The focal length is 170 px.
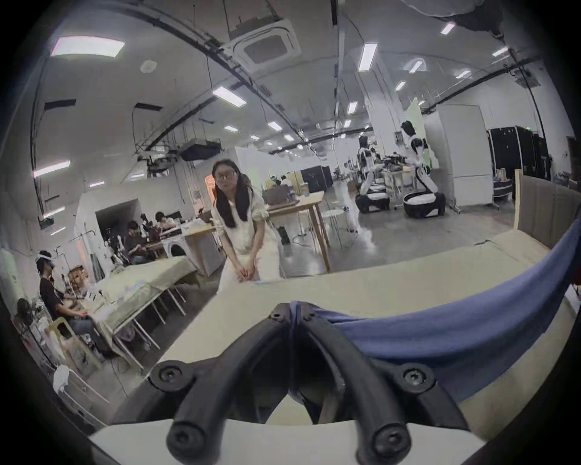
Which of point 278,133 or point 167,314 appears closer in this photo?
point 167,314

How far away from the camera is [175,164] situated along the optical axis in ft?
19.670

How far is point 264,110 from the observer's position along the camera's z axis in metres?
5.781

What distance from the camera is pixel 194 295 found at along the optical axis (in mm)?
1886

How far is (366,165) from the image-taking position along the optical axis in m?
3.005

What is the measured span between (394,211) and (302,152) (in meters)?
5.598

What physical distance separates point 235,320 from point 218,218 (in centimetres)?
78.0

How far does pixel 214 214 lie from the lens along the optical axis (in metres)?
1.196

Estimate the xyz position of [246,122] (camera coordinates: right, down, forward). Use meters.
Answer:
(-1.921, -4.775, 6.285)

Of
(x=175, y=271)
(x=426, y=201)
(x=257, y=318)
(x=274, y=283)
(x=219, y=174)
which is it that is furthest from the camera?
(x=426, y=201)

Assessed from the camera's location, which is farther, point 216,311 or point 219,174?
point 219,174

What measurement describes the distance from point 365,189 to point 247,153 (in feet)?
17.146

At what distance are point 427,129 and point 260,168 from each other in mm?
6291

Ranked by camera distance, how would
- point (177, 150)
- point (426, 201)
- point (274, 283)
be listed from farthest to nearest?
point (177, 150), point (426, 201), point (274, 283)

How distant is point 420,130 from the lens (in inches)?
89.79

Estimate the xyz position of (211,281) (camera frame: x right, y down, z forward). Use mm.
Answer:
(-1108, 680, 2184)

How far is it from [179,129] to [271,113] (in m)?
3.930

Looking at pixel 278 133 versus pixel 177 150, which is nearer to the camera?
pixel 177 150

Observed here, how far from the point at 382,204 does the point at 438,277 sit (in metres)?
2.923

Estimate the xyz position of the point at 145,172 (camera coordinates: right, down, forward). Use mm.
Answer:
(-5748, -2399, 4906)

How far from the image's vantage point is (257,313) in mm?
680

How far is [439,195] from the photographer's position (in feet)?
6.466

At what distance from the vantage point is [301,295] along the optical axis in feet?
2.396
